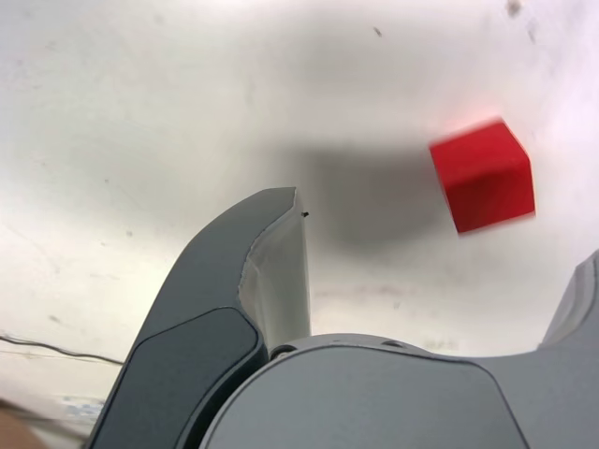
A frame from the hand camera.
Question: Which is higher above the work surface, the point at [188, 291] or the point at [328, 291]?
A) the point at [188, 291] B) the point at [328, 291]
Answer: A

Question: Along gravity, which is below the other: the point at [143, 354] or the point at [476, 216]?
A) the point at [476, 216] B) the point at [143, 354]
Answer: A

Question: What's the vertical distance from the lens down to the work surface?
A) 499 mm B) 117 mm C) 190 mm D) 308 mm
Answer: C

